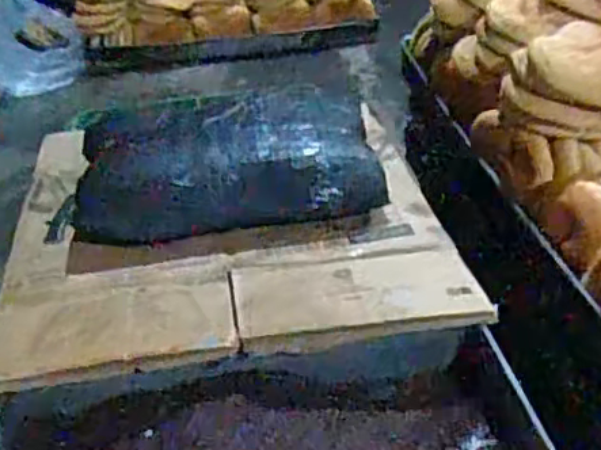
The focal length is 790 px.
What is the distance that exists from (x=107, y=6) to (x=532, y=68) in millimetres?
1354

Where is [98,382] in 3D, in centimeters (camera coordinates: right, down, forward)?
(-17.5, 13.7, 68.4)

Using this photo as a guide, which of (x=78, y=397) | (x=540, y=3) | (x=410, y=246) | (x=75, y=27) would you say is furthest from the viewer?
(x=75, y=27)

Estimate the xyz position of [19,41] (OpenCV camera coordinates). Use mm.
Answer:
(-713, -467, 2003)

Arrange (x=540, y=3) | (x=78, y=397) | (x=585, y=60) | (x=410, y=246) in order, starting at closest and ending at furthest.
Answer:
(x=78, y=397), (x=410, y=246), (x=585, y=60), (x=540, y=3)

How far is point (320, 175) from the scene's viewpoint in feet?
2.864

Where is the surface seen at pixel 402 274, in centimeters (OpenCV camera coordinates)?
(10.0, 4.9, 78.3)

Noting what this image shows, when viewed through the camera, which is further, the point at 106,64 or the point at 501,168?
the point at 106,64

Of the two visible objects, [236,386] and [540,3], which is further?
[540,3]

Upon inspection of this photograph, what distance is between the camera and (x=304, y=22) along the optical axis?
84.69 inches

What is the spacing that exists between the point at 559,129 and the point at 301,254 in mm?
394

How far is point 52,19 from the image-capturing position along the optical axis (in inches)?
78.99

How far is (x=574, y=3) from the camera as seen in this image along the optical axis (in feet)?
3.589

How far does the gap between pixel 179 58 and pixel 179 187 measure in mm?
1299

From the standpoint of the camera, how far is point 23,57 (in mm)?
1997

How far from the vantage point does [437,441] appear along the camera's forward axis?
667mm

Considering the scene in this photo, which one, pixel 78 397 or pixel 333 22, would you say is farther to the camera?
pixel 333 22

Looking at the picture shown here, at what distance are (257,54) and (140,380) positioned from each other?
158.0 centimetres

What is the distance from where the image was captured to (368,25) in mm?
2163

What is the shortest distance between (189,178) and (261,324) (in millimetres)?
221

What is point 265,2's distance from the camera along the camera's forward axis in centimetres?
211.9

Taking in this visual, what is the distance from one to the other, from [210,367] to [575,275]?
17.49 inches

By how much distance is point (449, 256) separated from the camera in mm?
812
